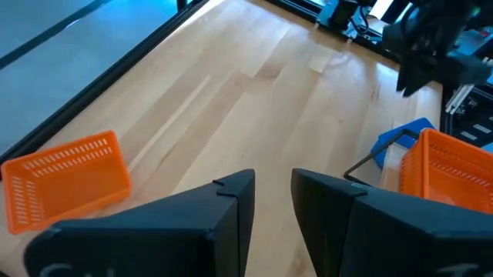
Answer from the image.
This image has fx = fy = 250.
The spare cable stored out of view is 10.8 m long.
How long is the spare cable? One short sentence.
The spare cable is 10.8 m long.
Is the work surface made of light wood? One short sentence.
Yes, the work surface looks like light wood.
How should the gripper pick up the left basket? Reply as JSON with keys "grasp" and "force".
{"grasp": "pinch one side wall at the rim", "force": "gentle"}
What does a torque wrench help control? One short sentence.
A torque wrench helps control how tightly a bolt or nut is turned.
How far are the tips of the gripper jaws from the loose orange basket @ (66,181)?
approx. 42.6 centimetres
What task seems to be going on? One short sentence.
A robot seems to be set up to move things between containers on a tabletop, though it isn't clear which items.
